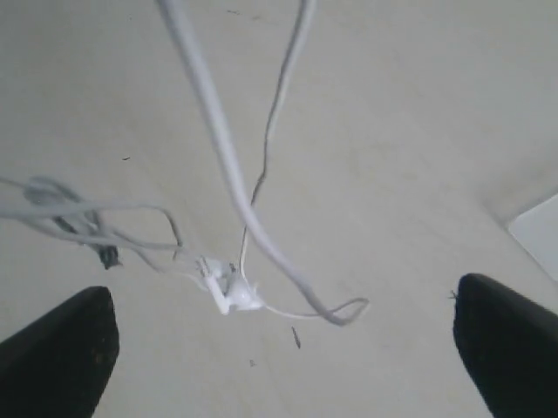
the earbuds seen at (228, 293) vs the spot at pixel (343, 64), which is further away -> the spot at pixel (343, 64)
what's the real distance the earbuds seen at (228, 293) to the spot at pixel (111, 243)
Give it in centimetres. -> 10.3 cm
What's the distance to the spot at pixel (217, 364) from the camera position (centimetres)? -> 28.7 cm
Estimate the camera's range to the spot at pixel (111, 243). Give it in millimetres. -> 332 mm
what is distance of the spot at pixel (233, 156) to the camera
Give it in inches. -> 13.9 in
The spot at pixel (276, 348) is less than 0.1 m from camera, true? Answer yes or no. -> no
